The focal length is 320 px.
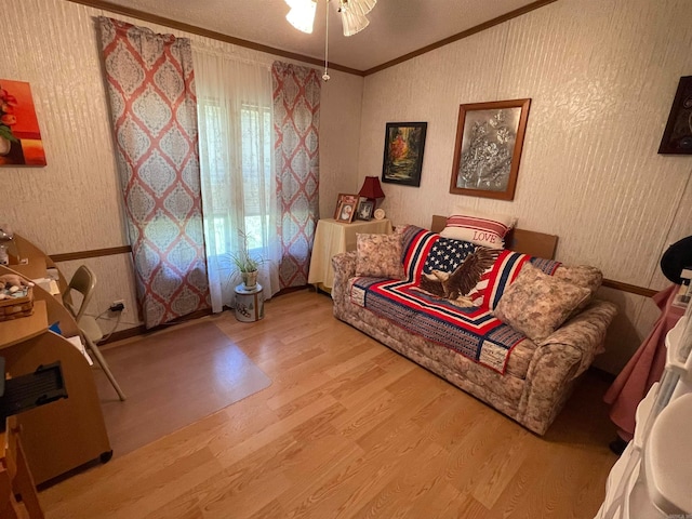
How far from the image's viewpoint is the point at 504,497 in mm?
1470

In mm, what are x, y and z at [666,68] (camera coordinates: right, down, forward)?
(1891, -1125, 1895)

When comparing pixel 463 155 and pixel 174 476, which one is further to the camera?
pixel 463 155

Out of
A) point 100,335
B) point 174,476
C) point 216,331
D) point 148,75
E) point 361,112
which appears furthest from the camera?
point 361,112

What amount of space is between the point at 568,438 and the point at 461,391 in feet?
1.97

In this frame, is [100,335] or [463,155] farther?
[463,155]

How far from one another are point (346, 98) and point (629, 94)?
7.97 ft

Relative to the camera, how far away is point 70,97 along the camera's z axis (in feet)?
6.86

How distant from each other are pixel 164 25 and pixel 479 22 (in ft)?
7.85

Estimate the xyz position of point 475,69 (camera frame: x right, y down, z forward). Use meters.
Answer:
(1.08, -1.58, 2.68)

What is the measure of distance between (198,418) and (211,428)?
0.12 metres

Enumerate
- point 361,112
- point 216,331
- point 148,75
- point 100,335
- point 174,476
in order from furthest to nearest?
point 361,112
point 216,331
point 148,75
point 100,335
point 174,476

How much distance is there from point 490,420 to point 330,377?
103 centimetres

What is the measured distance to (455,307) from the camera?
2316 mm

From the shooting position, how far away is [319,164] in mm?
3457

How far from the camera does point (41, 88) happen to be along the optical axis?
199 cm

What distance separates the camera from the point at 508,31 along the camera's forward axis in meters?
2.46

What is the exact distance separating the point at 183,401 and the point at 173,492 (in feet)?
1.98

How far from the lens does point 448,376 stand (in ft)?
7.16

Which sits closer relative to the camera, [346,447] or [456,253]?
[346,447]

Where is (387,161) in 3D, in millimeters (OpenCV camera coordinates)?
(453, -1065, 3496)

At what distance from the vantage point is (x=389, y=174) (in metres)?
3.50

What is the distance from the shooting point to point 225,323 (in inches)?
114
